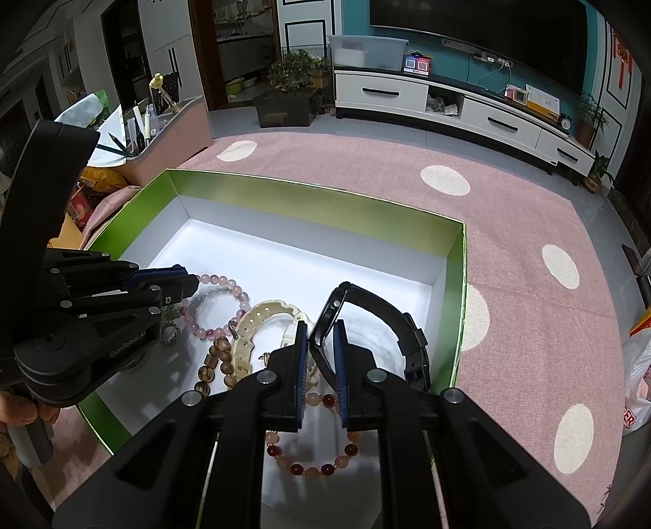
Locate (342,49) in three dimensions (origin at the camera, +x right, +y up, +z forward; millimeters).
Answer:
(129, 1337, 1129)

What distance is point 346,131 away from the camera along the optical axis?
4.598 ft

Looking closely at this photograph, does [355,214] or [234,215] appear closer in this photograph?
[355,214]

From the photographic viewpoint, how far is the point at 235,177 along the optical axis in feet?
0.607

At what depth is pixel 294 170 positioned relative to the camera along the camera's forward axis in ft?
1.043

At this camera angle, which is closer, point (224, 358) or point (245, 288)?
point (224, 358)

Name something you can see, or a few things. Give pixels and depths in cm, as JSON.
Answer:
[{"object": "pink spotted cloth", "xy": [529, 228], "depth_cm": 23.6}, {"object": "black watch", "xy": [383, 313], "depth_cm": 13.3}]

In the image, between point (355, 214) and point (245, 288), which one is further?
point (245, 288)

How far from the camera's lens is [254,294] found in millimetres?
199

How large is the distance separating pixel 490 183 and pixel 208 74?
8.757 feet

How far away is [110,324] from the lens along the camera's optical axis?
80 millimetres

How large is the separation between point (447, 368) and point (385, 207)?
10.3cm

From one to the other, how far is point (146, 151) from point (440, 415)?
0.442 meters

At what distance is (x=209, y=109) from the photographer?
206.5 centimetres

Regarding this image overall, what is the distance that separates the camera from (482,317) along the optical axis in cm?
17.4

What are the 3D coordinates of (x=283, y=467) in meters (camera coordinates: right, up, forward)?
(-0.024, -0.125, 0.115)

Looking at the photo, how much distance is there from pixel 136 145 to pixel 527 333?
0.576 meters

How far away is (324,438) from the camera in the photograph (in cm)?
12.9
